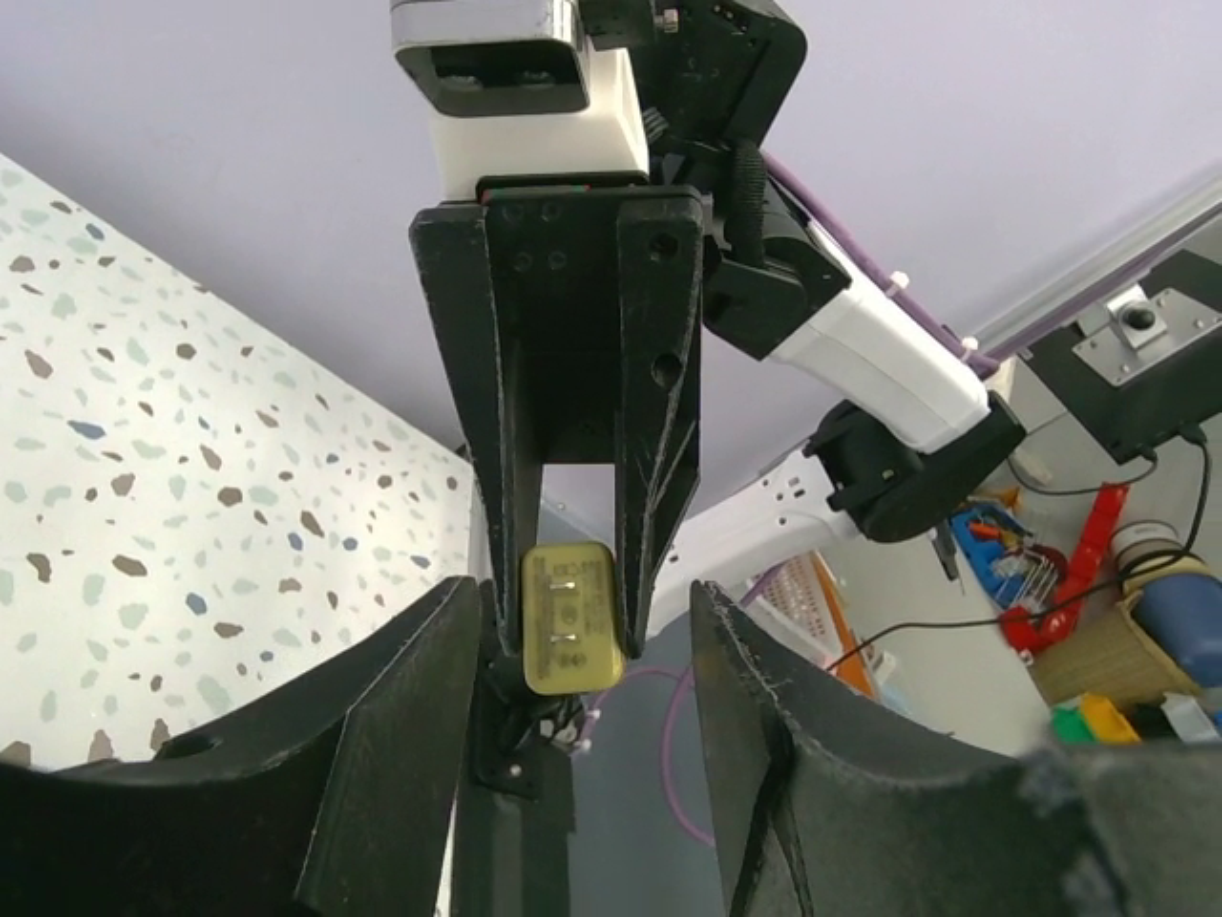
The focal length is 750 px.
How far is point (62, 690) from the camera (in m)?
0.397
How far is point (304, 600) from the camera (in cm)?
55.3
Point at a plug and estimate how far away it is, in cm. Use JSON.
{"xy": [569, 614], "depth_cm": 19.8}
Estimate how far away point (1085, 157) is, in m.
0.691
